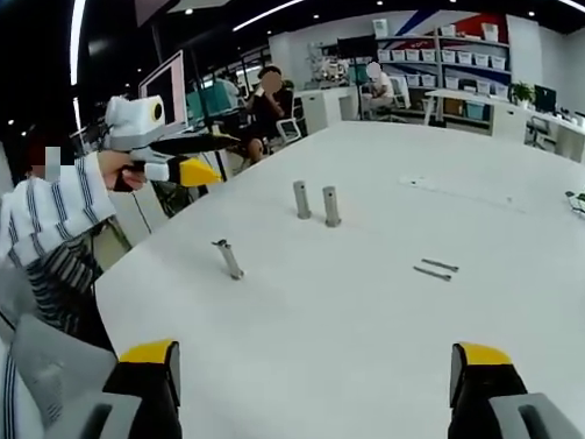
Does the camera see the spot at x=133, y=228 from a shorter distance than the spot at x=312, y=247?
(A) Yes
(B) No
(B)
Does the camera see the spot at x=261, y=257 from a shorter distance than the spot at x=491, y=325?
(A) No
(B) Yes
(A)
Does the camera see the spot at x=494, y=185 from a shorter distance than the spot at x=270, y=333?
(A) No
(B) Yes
(A)
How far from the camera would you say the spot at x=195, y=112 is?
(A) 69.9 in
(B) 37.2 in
(A)
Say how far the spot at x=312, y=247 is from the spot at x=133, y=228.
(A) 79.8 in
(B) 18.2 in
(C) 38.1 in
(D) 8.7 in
(A)
